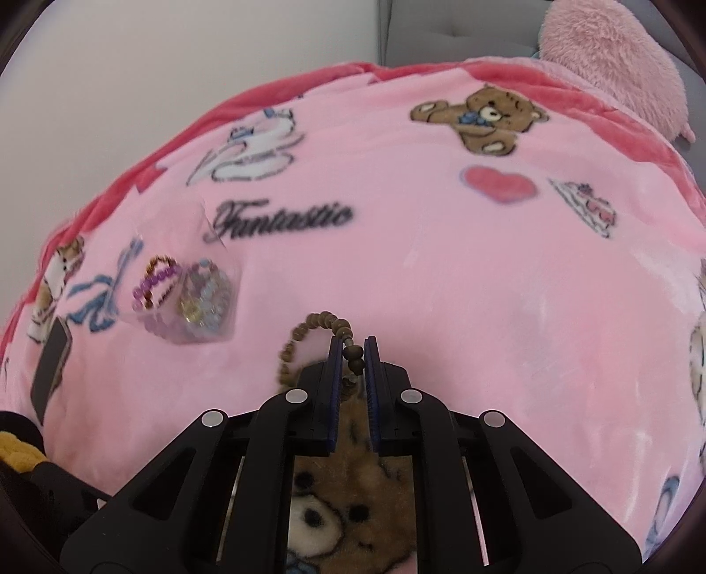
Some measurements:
What distance is pixel x=131, y=241 from the camera at?

About 28.4 cm.

Where along the depth axis is pixel x=355, y=504, counting from the camera?

About 11.1 cm.

Depth reading at pixel x=193, y=375?

About 17.5 cm.

Which one's further back, pixel x=338, y=156 or pixel x=245, y=345?

Pixel x=338, y=156.

How far off is pixel x=294, y=204 from whoever took this picture?

About 25.9 cm.

